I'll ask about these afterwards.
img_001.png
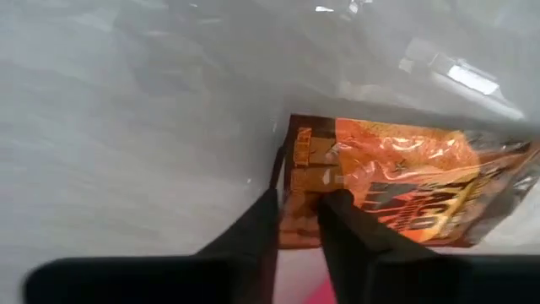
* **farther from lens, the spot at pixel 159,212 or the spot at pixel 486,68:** the spot at pixel 159,212
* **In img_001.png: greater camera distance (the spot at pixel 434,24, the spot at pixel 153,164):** the spot at pixel 153,164
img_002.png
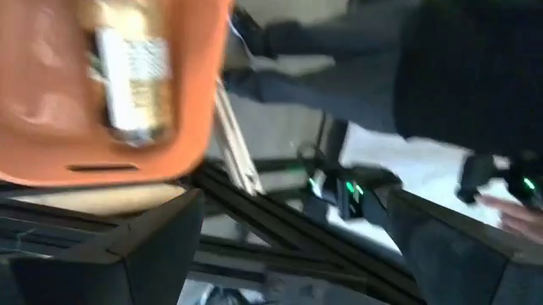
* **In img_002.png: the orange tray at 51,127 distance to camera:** 0.211 metres
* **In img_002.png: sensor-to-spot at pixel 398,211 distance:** 0.098 metres
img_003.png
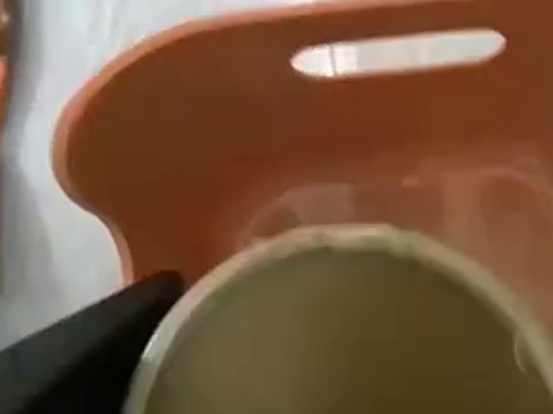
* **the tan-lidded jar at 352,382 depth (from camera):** 0.085 metres
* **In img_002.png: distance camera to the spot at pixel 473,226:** 0.072 metres
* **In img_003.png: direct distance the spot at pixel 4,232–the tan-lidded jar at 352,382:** 0.166 metres
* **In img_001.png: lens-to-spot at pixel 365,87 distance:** 0.101 metres
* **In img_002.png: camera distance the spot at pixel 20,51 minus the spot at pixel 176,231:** 0.110 metres
